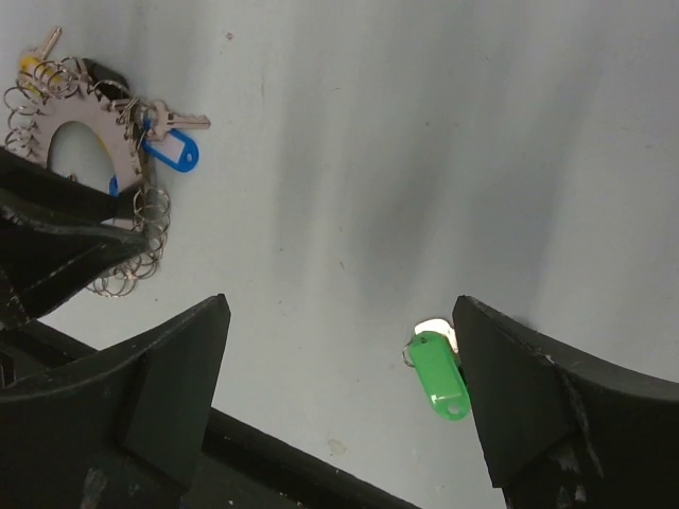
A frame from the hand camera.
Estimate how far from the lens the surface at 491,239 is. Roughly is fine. Approximately 21 cm
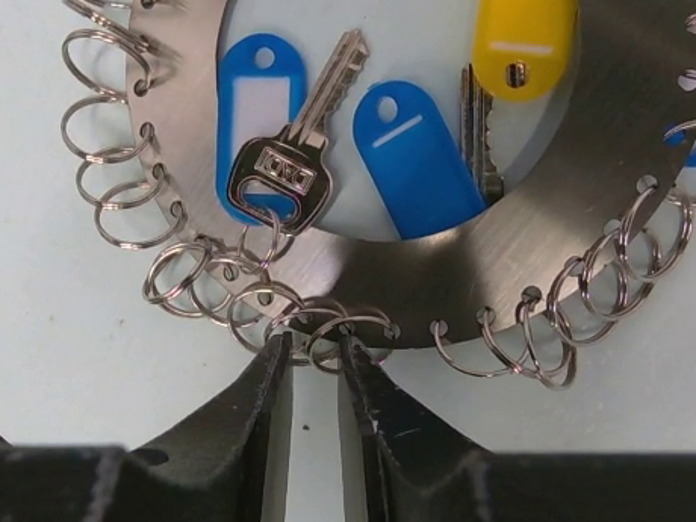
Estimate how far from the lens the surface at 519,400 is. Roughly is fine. Approximately 15 cm
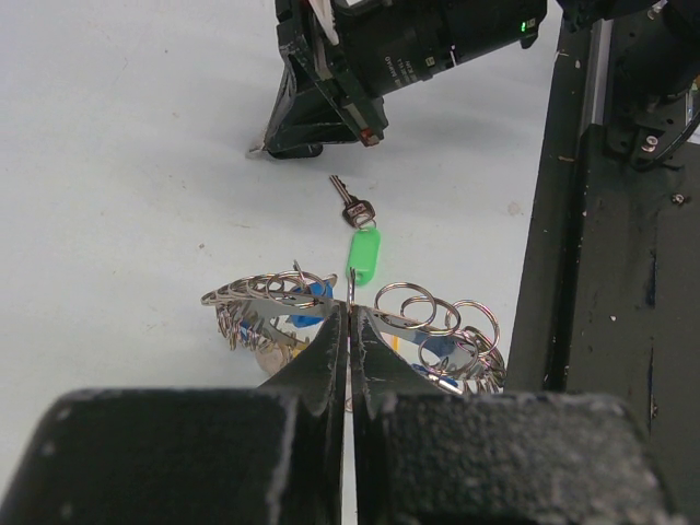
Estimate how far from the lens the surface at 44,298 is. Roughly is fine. Approximately 30 cm
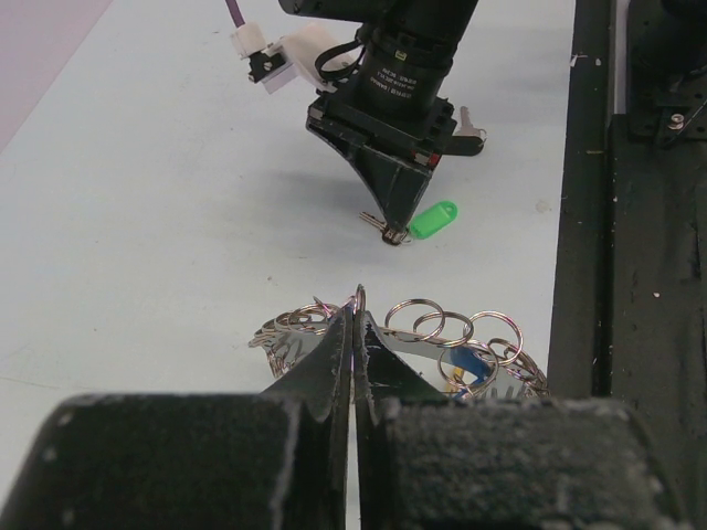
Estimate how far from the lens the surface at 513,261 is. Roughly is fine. Approximately 37 cm
